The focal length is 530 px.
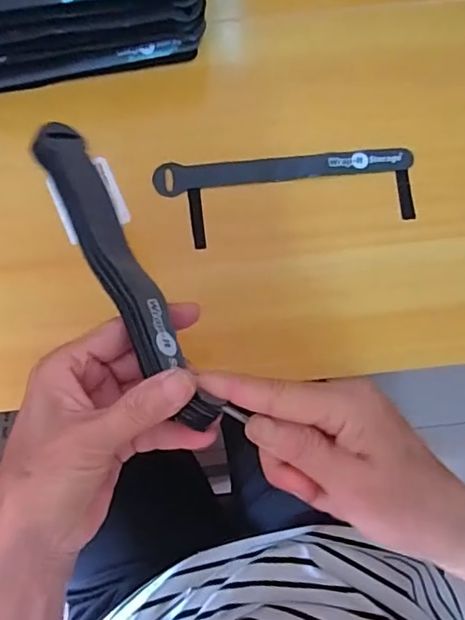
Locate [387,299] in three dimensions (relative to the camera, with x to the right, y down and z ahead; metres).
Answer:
(0.117, -0.008, 0.400)

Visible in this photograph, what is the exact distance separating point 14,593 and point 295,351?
0.735 ft

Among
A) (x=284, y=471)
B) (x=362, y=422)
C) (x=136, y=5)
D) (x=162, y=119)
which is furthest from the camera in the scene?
(x=162, y=119)

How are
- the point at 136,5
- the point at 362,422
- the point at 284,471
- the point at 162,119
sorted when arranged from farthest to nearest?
the point at 162,119, the point at 136,5, the point at 284,471, the point at 362,422

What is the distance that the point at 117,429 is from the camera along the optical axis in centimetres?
22.9

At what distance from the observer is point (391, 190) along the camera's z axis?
1.352ft

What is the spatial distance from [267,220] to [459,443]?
0.765 meters

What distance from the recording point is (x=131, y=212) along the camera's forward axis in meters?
0.407

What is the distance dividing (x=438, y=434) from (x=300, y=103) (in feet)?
2.441

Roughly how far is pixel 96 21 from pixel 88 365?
274 mm

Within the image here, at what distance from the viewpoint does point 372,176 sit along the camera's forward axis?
0.414 m

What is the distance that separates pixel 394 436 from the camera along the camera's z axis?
23.6 cm

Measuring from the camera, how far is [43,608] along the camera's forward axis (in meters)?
0.246

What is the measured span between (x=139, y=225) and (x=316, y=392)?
222 millimetres

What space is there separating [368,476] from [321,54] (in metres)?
0.354

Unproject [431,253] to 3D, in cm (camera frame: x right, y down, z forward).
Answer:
(15.2, -4.3, 40.7)

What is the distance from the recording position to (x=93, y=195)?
0.288 m

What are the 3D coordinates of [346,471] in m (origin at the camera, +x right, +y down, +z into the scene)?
(0.050, 0.070, 0.234)

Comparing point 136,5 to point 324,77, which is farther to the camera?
point 324,77

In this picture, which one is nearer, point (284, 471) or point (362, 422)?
point (362, 422)

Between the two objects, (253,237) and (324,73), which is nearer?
(253,237)

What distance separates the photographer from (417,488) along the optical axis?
230mm

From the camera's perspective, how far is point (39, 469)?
0.740ft
